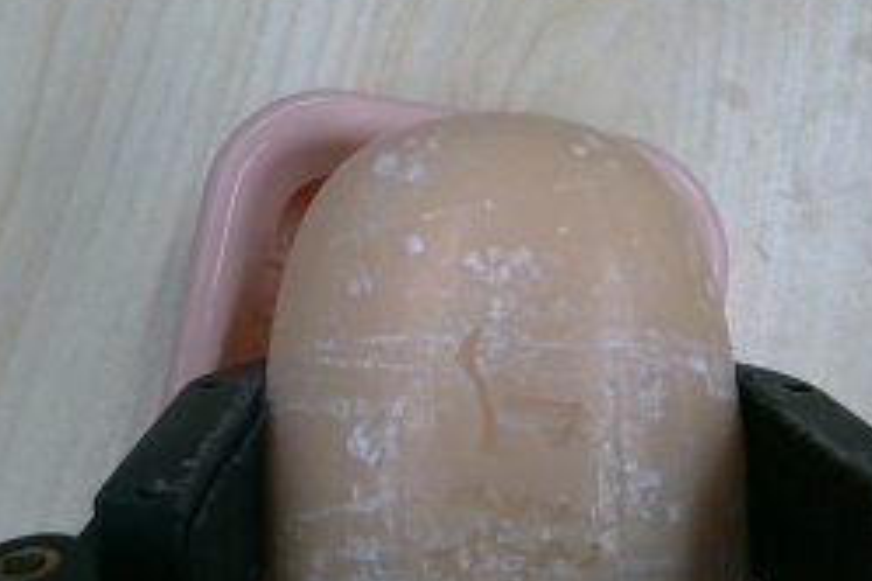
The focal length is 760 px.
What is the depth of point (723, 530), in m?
0.080
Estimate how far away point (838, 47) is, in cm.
15.7
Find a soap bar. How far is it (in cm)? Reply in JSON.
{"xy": [506, 575], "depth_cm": 7.2}
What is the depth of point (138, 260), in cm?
15.3
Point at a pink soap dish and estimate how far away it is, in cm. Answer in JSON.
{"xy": [309, 131], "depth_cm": 12.4}
